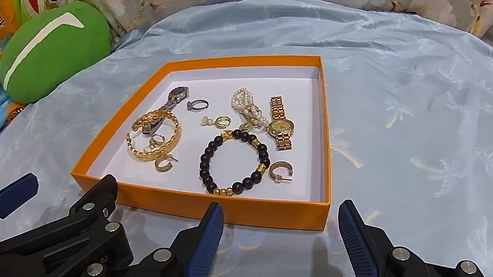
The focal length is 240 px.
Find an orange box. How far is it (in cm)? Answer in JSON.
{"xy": [298, 204], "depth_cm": 12.9}
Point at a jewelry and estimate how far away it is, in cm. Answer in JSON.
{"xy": [236, 188], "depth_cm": 17.0}
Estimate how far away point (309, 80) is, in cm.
29.1
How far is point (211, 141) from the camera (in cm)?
20.7
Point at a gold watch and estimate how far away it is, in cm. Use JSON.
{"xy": [280, 128], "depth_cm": 21.8}
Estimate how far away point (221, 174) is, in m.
0.186
